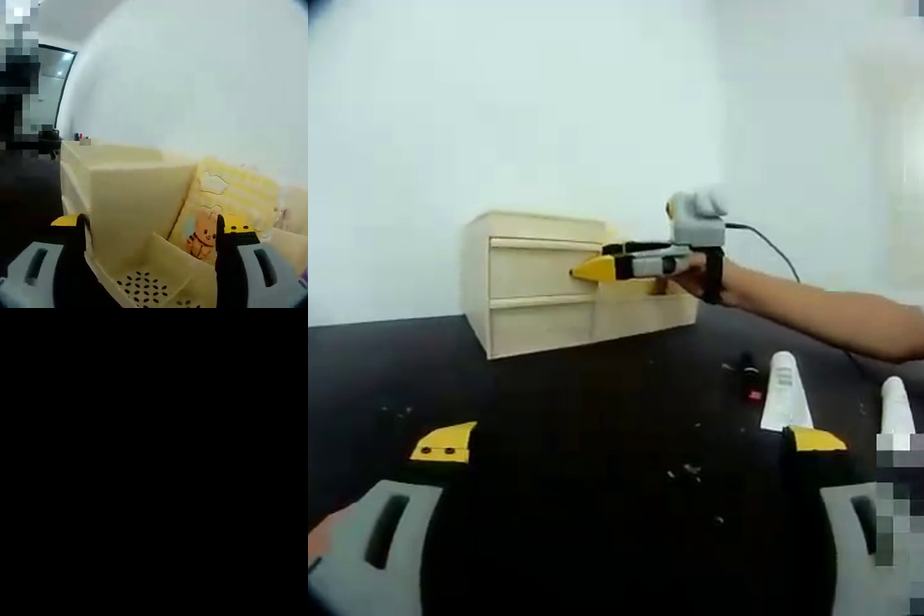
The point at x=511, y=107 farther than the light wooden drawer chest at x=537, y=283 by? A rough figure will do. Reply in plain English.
How much farther the point at x=511, y=107 is than the light wooden drawer chest at x=537, y=283 from the camera: 0.09 m.
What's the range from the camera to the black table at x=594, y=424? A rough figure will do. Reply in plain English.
The picture puts the black table at x=594, y=424 at a depth of 0.17 m.
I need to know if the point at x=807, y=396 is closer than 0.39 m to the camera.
Yes.
